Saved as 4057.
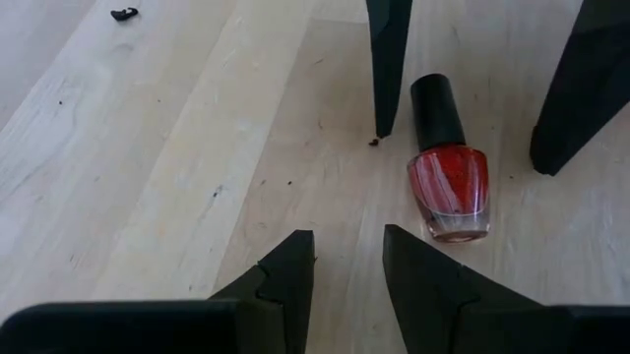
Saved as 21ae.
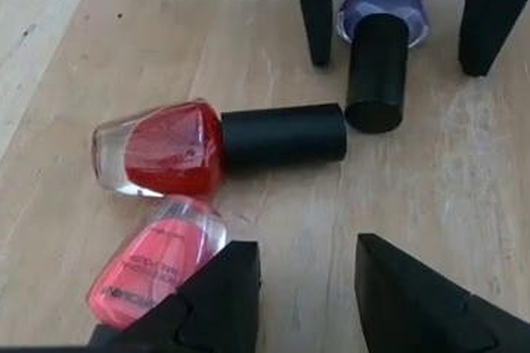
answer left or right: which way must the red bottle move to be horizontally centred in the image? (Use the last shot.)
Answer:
right
